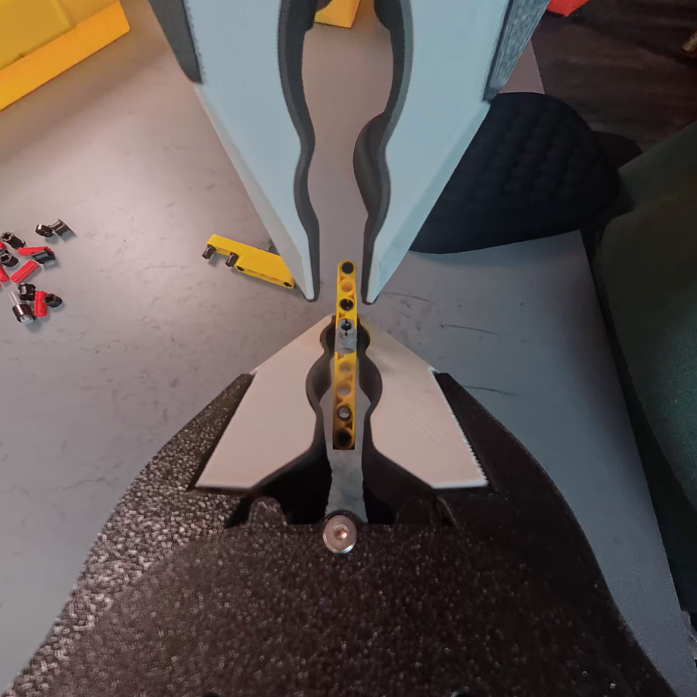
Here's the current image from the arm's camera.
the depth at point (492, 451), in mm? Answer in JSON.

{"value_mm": 72}

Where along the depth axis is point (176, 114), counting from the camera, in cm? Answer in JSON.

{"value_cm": 23.2}

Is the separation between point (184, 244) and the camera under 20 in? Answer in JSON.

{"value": true}

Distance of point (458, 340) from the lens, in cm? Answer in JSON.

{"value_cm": 17.9}

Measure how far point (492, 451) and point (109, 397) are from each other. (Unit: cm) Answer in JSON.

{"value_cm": 18.6}

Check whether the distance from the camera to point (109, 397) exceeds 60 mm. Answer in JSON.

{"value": true}

